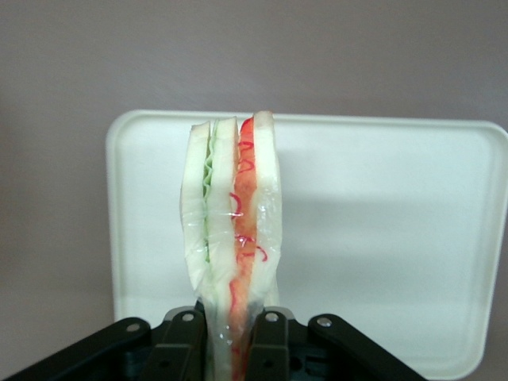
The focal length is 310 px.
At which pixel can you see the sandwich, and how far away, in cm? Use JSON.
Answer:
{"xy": [233, 238], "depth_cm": 13.2}

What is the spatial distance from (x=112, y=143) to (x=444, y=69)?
1.055ft

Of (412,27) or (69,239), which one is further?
(69,239)

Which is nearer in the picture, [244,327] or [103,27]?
[244,327]

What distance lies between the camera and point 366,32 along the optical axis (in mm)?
281

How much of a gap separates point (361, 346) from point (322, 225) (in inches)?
8.34

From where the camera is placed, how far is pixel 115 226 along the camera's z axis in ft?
1.01

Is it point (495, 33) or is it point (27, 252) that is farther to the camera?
point (27, 252)

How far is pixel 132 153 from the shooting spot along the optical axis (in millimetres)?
295

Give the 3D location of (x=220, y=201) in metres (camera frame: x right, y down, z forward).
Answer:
(-0.016, 0.003, 0.140)

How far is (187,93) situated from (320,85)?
0.415 ft

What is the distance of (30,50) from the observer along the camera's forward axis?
28.4 cm

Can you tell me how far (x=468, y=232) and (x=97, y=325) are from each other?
39.7cm

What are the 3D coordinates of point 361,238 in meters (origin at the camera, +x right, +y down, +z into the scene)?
(0.106, 0.044, 0.310)

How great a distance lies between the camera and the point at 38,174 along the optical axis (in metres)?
0.30

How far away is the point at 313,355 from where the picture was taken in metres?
0.10

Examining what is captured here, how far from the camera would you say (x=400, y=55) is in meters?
0.28

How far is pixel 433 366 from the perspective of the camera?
1.089 feet
